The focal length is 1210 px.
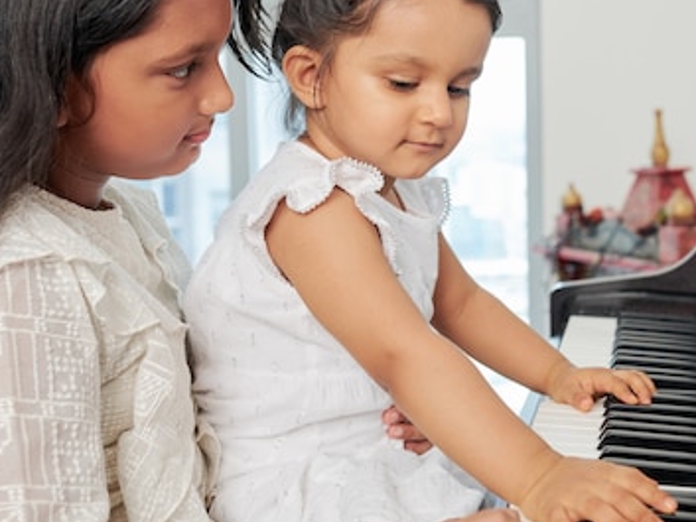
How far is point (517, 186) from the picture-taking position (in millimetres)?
4044

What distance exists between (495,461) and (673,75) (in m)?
2.62

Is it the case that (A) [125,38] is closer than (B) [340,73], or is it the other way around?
(A) [125,38]

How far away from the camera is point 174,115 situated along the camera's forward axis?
1211 mm

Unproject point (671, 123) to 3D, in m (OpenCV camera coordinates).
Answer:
(0.95, -0.41, 3.49)

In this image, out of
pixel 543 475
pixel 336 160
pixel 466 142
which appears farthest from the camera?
pixel 466 142

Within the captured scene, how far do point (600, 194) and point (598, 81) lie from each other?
34cm

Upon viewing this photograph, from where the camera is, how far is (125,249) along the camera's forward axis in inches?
54.3

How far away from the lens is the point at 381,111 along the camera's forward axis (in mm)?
1358

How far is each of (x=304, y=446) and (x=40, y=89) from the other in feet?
1.63

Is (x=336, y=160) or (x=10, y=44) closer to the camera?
(x=10, y=44)

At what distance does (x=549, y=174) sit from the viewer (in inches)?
142

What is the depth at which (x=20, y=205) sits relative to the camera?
1.12 metres

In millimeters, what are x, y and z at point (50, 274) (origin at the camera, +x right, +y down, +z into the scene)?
(-257, 12, 1064)

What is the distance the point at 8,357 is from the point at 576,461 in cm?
49

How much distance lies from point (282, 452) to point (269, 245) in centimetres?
23

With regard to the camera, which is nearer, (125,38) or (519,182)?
(125,38)

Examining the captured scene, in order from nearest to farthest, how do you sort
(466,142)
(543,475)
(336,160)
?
(543,475), (336,160), (466,142)

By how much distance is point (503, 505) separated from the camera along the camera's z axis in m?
1.22

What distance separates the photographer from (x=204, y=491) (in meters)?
1.33

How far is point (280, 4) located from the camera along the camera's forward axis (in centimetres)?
153

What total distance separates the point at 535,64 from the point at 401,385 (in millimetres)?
2720

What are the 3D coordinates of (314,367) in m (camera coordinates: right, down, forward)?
(-0.04, 0.12, 1.38)
